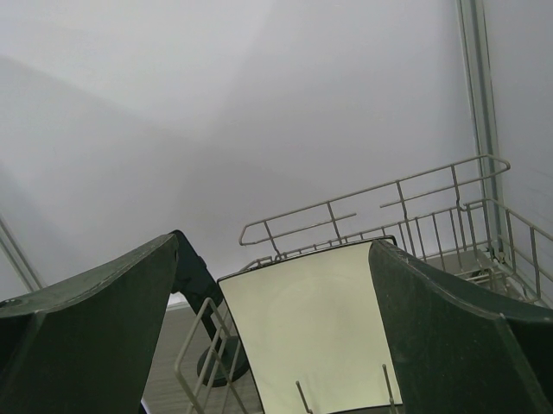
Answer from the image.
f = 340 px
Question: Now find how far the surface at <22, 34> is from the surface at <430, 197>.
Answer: 95.6 cm

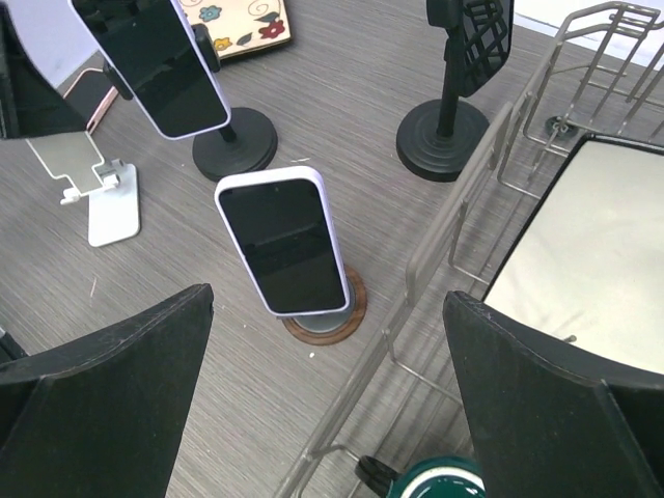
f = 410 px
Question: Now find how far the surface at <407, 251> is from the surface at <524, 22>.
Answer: 37.7 cm

